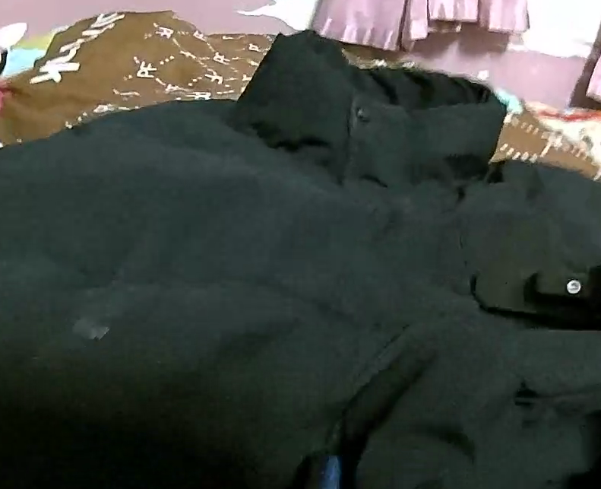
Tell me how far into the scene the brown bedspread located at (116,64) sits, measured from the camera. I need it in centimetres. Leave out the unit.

63.5

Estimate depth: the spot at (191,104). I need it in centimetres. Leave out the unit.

33.6

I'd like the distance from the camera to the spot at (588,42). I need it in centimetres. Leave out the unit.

104.4

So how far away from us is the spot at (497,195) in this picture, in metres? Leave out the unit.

0.347

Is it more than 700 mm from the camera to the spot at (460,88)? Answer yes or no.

no

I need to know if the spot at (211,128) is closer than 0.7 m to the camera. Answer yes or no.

yes

